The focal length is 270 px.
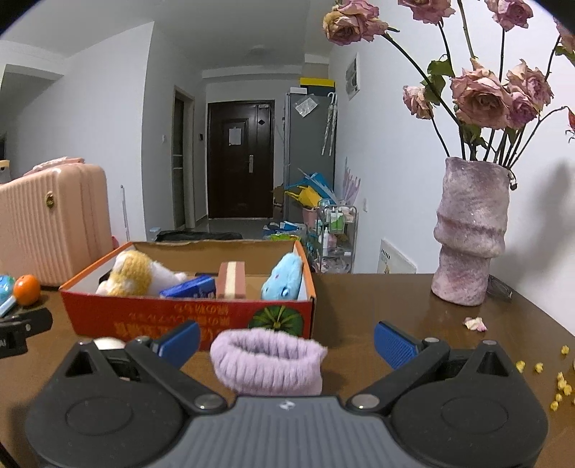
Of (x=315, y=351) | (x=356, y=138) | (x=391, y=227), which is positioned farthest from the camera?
(x=356, y=138)

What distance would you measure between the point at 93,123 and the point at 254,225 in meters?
2.912

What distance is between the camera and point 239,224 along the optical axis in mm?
4397

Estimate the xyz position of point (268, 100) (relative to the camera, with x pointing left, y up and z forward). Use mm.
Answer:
(342, 2739, 4038)

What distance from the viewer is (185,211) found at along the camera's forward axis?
3.818 metres

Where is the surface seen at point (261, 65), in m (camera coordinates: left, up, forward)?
(0.440, 3.204, 3.562)

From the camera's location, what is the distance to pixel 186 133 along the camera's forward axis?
351.7 centimetres

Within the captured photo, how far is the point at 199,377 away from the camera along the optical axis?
0.244m

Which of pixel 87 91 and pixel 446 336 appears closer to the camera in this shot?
pixel 446 336

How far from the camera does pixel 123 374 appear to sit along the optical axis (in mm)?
74

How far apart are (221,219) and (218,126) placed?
1.710 meters

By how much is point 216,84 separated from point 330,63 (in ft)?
7.127

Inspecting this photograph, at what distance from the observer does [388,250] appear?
50.01 inches

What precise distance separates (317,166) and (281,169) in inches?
72.22

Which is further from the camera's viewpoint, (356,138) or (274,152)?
(274,152)

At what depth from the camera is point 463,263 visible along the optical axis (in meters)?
0.371

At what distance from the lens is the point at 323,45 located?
8.262 ft
